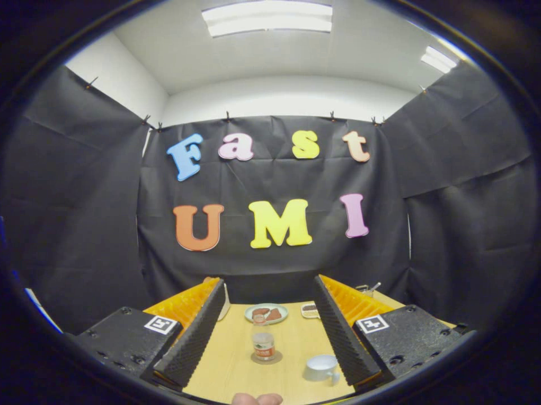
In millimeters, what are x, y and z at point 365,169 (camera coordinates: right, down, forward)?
(627, -252, 1065)

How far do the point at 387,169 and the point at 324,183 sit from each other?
0.51 meters

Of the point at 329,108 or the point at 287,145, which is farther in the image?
the point at 329,108

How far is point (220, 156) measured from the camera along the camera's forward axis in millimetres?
1083

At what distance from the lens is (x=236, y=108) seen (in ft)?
5.41

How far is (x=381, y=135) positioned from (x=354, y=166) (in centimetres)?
48.0

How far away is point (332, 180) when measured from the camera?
41.51 inches

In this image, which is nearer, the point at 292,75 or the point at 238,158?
the point at 238,158

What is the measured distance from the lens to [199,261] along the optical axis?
90.9 cm

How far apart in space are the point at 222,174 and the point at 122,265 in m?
0.89

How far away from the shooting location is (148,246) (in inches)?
35.04

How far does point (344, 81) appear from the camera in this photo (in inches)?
69.37

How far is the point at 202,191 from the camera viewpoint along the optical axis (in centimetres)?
101.7

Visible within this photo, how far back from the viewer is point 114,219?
2.376ft

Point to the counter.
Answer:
(229, 365)

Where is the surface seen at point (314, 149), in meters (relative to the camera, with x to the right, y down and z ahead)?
(0.289, -0.400, 1.117)

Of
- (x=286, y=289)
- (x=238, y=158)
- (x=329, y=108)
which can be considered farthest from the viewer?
(x=329, y=108)

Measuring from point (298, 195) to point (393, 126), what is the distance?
102.5 centimetres
